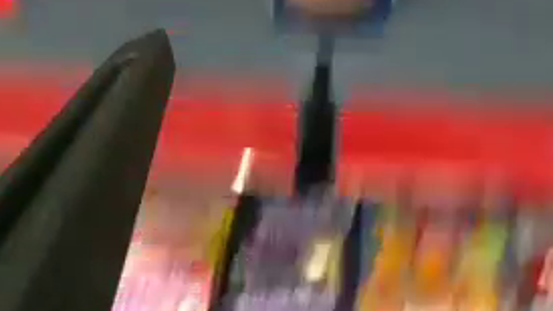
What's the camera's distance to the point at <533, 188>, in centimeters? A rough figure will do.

The point at <533, 188> has a depth from the camera of 30 cm.

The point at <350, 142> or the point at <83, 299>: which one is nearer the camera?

The point at <350, 142> and the point at <83, 299> differ in depth, and the closer of them is the point at <83, 299>.

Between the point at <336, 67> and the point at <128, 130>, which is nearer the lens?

Comparing the point at <128, 130> and the point at <336, 67>, the smaller distance from the camera belongs to the point at <128, 130>.

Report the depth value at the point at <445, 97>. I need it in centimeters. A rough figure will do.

The distance between the lens and the point at <445, 97> is 29 cm.

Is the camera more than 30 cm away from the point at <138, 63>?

no

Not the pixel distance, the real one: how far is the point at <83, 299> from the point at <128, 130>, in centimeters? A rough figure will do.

The actual distance between the point at <83, 299> and the point at <128, 130> is close to 3 cm.

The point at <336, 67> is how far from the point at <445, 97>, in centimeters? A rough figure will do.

The real-world distance between the point at <445, 97> and the point at <336, 67> is approximately 5 cm.

